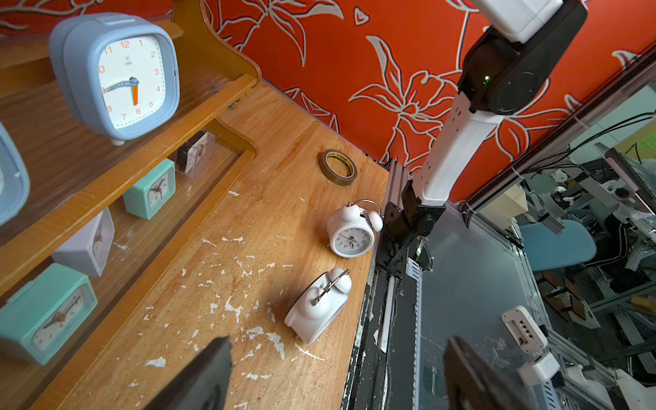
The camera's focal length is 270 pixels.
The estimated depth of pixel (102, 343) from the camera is 27.7 centimeters.
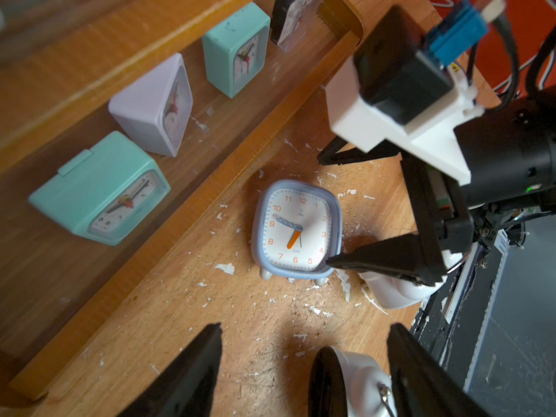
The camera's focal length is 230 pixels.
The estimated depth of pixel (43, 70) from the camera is 8.3 centimeters.
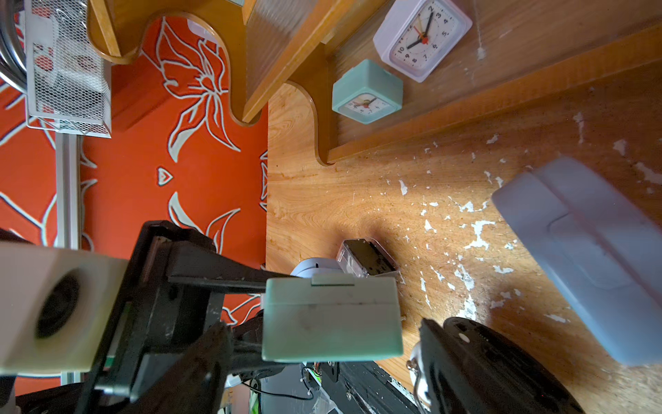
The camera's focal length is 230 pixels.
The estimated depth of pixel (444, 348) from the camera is 7.8 centimeters.
